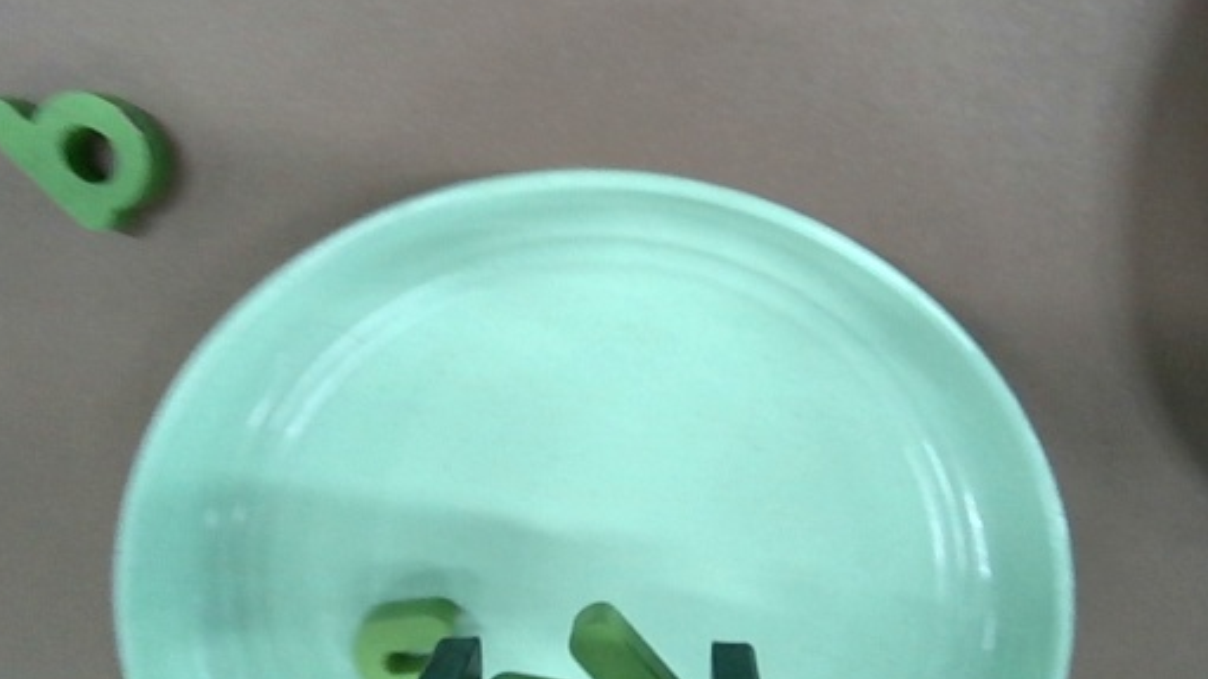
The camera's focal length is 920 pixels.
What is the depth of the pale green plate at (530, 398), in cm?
18.0
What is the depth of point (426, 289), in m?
0.18
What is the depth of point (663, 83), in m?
0.18
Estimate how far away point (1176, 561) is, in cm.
21.3
